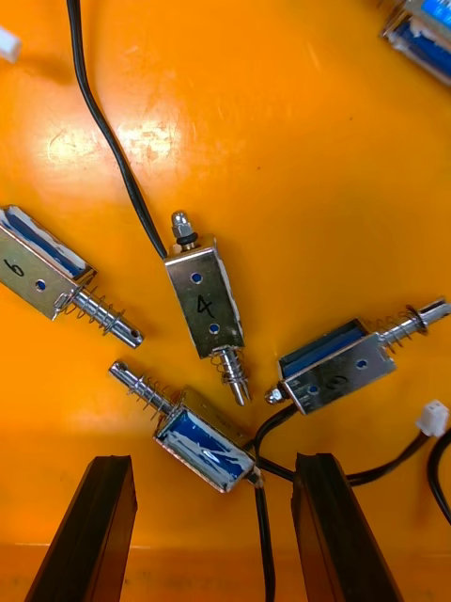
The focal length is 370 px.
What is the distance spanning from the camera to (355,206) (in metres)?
0.103

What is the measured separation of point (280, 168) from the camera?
101 millimetres

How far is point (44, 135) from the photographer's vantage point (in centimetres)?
10.1

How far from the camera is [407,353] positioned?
0.115 m

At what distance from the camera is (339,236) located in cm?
10.6

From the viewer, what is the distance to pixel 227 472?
4.49 inches

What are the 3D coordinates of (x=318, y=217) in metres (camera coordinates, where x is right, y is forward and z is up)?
(0.029, 0.105, 0.021)

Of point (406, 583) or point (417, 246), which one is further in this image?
point (406, 583)

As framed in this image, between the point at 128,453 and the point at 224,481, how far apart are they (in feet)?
0.120

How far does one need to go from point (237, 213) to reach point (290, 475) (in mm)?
90

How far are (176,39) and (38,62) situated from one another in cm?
3.7

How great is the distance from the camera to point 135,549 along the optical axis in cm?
14.1

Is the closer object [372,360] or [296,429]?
[372,360]

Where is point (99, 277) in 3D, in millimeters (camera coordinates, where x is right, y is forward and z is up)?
(-35, 112, 4)

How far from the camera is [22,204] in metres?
0.106

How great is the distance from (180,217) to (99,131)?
3.3 cm

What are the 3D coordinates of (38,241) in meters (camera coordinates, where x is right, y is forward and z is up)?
(-0.048, 0.100, 0.014)

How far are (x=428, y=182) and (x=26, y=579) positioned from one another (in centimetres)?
19.0

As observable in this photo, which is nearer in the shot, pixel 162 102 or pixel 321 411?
pixel 162 102

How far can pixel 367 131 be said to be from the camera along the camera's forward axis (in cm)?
9.8

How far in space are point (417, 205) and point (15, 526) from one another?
0.181 m
